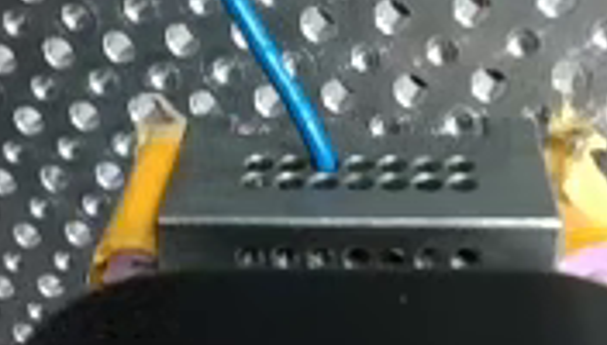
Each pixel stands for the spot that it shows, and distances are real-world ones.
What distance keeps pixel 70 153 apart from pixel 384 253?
215mm

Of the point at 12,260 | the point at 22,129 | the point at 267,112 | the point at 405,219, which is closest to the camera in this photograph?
the point at 405,219

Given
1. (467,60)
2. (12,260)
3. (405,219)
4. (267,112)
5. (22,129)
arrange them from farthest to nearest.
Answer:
(12,260) → (22,129) → (267,112) → (467,60) → (405,219)

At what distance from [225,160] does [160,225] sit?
0.013 metres

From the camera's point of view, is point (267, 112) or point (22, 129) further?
point (22, 129)

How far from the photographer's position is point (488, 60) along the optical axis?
9.62 inches

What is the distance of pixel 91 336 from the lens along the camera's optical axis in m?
0.085

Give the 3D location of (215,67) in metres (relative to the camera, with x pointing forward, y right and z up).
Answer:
(0.275, -0.023, 0.028)

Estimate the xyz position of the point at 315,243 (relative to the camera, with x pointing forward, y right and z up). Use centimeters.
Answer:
(11.2, 0.1, -0.8)

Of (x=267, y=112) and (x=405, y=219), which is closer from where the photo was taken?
(x=405, y=219)

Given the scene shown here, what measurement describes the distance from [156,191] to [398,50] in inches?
5.42

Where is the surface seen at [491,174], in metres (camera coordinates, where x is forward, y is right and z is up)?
(0.117, 0.022, 0.000)

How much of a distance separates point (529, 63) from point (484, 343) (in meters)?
0.169

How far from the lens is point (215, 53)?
0.272 metres

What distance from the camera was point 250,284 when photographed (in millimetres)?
88

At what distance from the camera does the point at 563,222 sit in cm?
11.9

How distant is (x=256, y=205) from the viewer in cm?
11.5

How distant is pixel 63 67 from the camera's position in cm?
29.3

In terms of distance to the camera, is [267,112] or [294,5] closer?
[294,5]

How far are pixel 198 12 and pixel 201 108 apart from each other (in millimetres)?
30

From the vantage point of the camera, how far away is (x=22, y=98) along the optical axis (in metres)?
0.306

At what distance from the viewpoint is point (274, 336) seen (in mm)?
83
